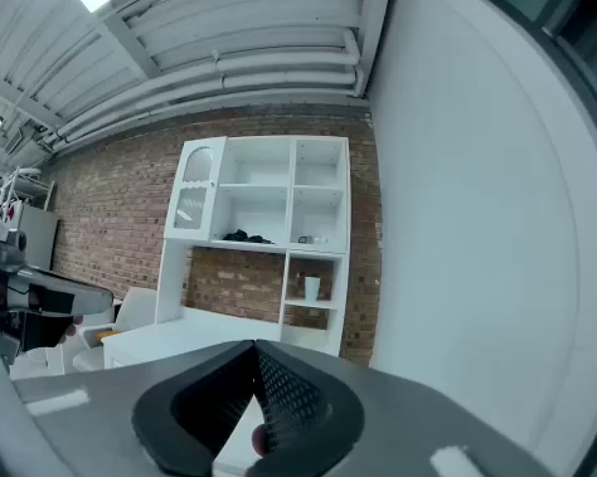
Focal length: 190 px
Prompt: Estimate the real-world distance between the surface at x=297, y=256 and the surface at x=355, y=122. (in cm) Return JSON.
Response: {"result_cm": 125.2}

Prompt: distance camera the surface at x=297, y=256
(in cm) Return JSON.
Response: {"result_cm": 103.3}

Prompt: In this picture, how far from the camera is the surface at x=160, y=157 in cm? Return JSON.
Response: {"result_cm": 139.0}

